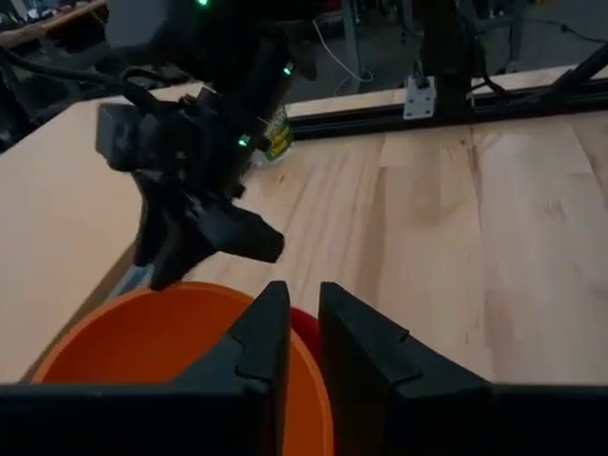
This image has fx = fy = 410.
alignment move for the orange bowl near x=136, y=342?
(1) left 12.9 centimeters, up 15.0 centimeters
(2) right 12.9 centimeters, down 15.0 centimeters
(3) left 12.9 centimeters, down 15.0 centimeters
(4) right 12.9 centimeters, up 15.0 centimeters
(3) left 12.9 centimeters, down 15.0 centimeters
Distance of the orange bowl from the lens?
(1) 34.5 centimeters
(2) 19.7 centimeters
(1) 34.5 centimeters
